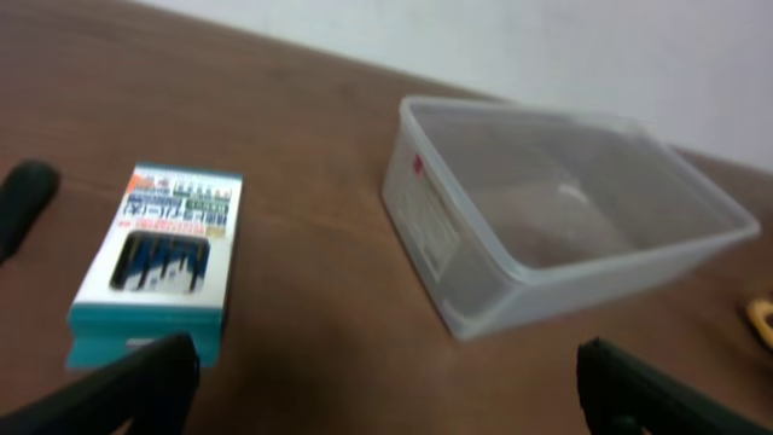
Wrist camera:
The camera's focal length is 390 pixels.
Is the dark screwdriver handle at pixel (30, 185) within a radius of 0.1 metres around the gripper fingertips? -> no
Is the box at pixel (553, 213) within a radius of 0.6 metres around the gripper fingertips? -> yes
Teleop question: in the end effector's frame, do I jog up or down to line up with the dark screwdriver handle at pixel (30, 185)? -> down
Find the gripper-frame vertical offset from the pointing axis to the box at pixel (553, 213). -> down 0.122 metres
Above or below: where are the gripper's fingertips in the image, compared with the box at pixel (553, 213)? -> below
